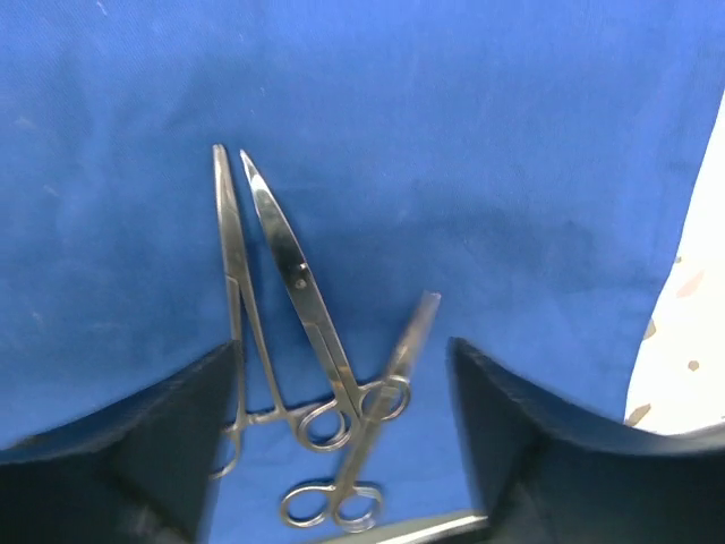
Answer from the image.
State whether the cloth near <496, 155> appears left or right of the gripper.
right
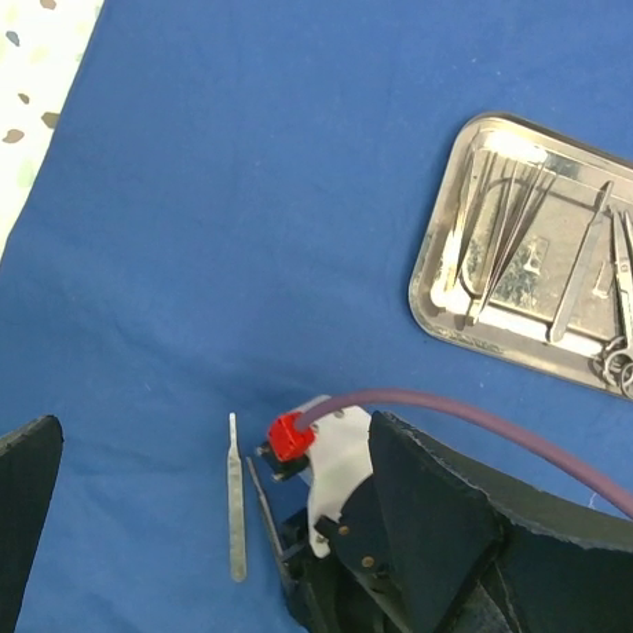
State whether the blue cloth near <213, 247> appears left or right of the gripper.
left
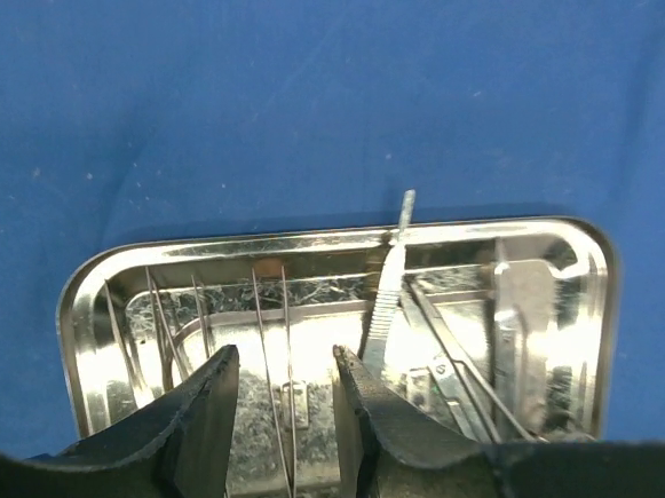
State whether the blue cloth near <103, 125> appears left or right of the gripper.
left
